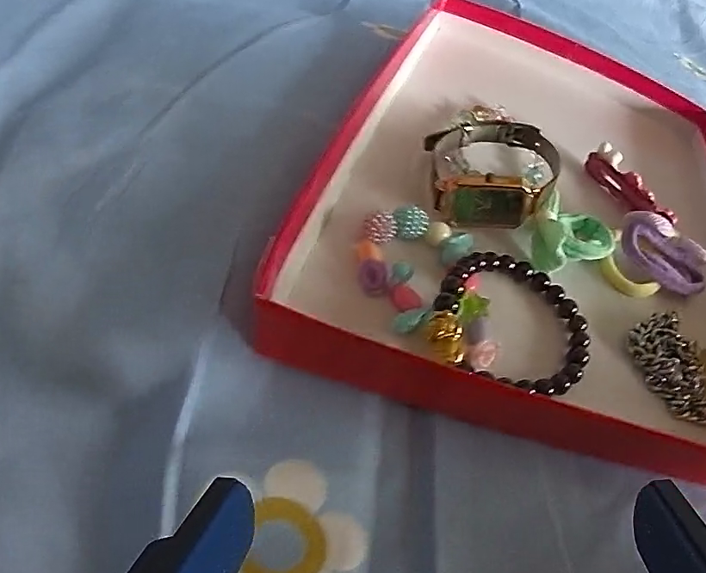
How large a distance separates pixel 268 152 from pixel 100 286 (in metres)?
0.086

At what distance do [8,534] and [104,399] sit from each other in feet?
0.171

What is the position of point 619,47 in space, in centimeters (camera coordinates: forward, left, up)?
(38.0, -21.6, 21.2)

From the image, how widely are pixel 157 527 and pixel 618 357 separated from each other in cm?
16.9

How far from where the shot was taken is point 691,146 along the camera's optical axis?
310 mm

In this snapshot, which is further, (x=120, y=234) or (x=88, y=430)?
(x=120, y=234)

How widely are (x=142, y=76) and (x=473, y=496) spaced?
0.249m

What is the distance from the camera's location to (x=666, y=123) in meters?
0.320

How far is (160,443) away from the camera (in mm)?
139

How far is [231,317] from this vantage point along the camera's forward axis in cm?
16.5

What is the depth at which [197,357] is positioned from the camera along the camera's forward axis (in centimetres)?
15.5

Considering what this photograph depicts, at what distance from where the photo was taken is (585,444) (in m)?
0.147

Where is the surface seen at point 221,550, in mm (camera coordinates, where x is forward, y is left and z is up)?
(91, 27, -49)

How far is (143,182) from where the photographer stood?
195 millimetres

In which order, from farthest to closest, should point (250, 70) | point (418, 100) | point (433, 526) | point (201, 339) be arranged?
point (418, 100) → point (250, 70) → point (201, 339) → point (433, 526)

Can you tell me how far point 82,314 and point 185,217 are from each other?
51mm

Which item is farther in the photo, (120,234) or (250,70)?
(250,70)

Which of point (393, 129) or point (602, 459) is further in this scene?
point (393, 129)

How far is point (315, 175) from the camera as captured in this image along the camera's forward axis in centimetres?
17.5

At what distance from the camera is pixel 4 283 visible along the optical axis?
6.59 inches

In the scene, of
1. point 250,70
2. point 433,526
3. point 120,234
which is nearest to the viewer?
point 433,526

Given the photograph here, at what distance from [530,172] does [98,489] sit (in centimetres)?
22.3

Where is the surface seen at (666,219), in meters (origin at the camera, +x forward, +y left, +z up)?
(0.227, -0.152, 0.036)
